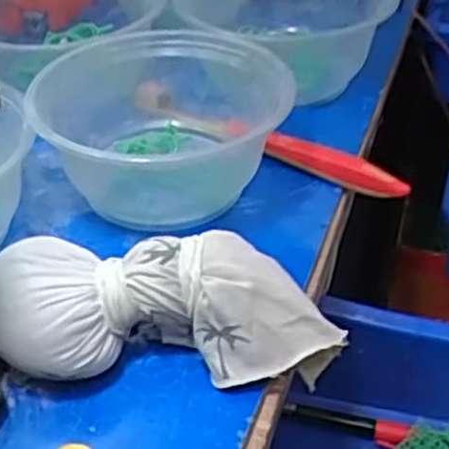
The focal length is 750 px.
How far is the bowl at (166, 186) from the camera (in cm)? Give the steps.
Edge pixels: (24, 106), (293, 106)
Physical span ≈ 14.7 cm
Span in the image = 293 − 24 = 269 px
Distance from the camera = focal length × physical span ÷ span in the image = 750 × 14.7 ÷ 269 = 41.0 cm
